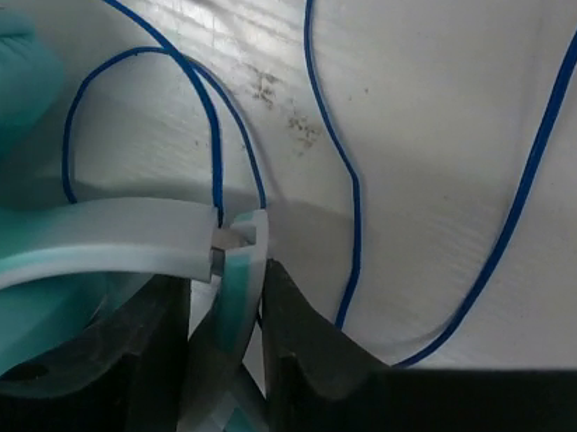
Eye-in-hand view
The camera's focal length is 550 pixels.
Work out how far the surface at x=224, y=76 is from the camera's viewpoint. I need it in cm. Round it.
14 centimeters
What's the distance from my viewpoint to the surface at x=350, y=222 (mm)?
149 millimeters
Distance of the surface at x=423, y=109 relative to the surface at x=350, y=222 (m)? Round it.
0.03 meters
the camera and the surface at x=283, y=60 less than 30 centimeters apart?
yes
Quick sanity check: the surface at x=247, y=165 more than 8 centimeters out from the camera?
yes
